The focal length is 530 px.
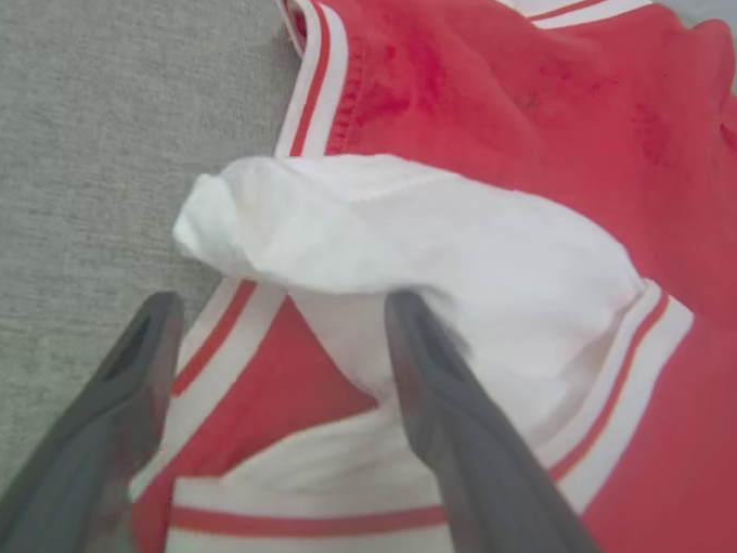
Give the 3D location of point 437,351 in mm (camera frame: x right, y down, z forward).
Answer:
(11, 12, 89)

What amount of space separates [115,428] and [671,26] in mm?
272

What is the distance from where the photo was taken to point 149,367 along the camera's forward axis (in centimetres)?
8.1

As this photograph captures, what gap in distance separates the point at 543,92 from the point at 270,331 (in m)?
0.149

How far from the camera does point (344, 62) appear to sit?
0.536 feet

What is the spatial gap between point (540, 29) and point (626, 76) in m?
0.047

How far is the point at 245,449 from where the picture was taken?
0.118 meters

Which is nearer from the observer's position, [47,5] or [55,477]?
[55,477]

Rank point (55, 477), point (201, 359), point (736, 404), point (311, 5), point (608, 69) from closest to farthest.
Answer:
point (55, 477) < point (201, 359) < point (311, 5) < point (736, 404) < point (608, 69)

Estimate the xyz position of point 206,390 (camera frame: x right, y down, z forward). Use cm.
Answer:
(-3.7, 2.6, 11.7)

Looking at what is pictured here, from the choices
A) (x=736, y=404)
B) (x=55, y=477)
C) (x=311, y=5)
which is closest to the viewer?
(x=55, y=477)

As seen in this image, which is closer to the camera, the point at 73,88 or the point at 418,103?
the point at 73,88

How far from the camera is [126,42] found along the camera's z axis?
15.8cm

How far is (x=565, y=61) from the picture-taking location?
0.699 feet

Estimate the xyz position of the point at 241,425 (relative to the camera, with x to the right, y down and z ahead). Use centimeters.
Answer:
(-2.9, 3.4, 11.9)

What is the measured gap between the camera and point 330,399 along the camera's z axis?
12.0cm

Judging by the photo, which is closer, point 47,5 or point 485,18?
point 47,5

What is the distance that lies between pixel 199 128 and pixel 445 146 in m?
0.077

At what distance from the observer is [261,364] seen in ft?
0.408

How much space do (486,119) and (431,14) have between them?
4.2cm

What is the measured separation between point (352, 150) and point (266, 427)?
86mm

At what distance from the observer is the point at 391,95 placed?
17.3 centimetres

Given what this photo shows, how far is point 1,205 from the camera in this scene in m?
0.118
